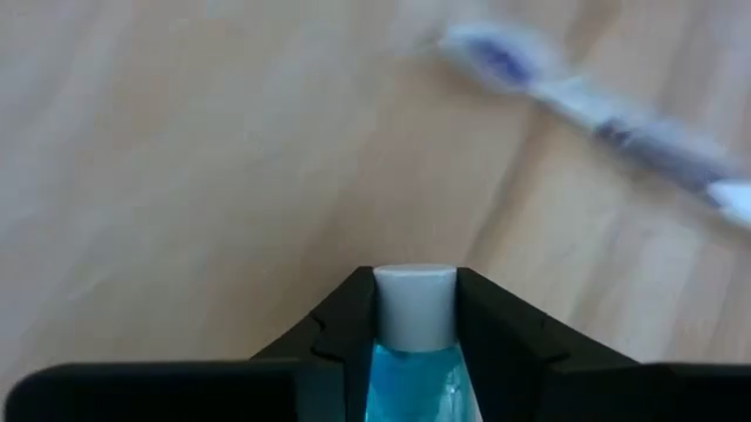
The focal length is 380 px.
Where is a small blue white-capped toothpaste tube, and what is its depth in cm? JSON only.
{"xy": [420, 386], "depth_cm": 9.4}
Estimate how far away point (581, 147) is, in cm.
12.9
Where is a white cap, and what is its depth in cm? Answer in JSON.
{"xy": [415, 286], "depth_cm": 9.3}
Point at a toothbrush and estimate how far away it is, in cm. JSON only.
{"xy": [501, 54], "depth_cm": 12.0}
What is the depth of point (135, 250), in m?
0.093
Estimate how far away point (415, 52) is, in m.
0.113
